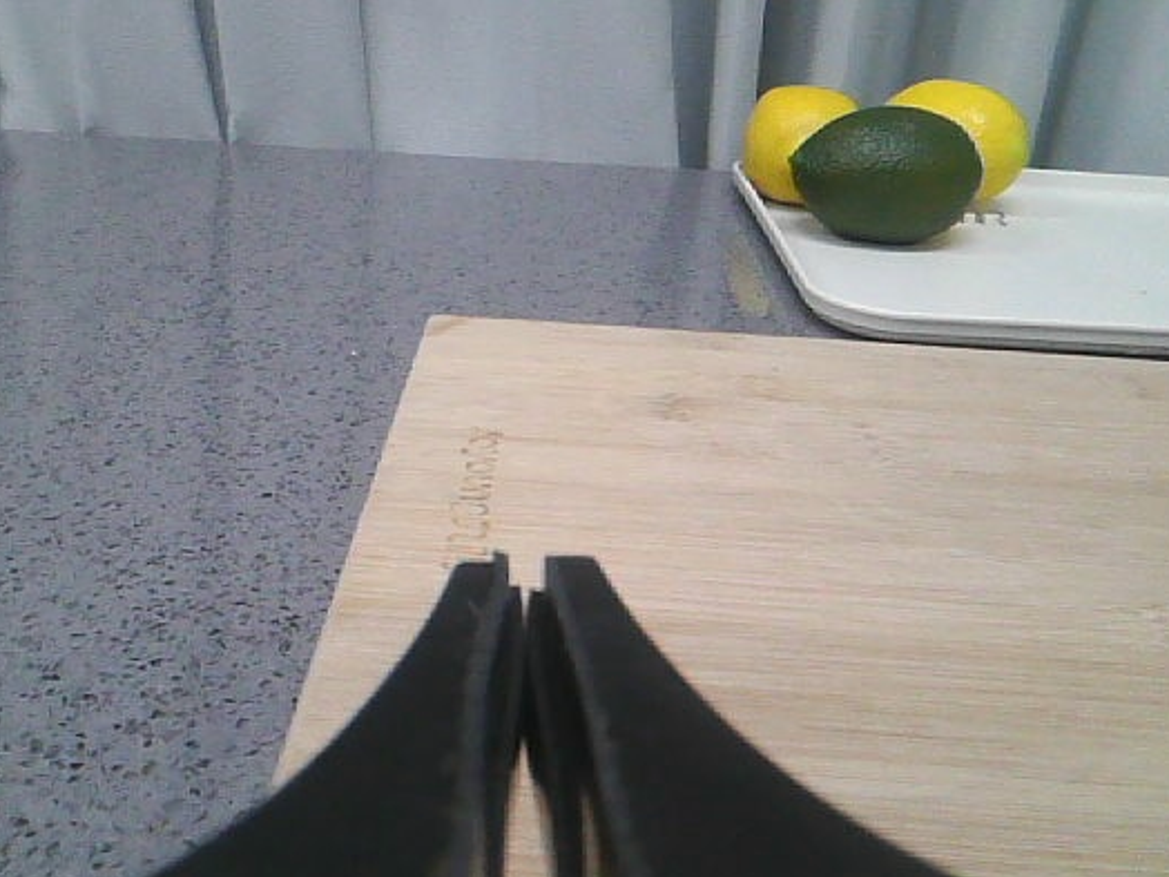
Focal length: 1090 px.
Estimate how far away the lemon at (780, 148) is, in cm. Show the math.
True size ~ 5.8 cm
Edges: (757, 188), (816, 88)
Size in pixels = sqrt((816 - 757)**2 + (188 - 88)**2) = 116 px
Depth = focal length * true size / size in pixels = 1090 * 5.8 / 116 = 54.5 cm
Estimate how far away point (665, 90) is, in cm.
65.9
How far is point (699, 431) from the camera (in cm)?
30.7
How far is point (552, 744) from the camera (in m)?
0.101
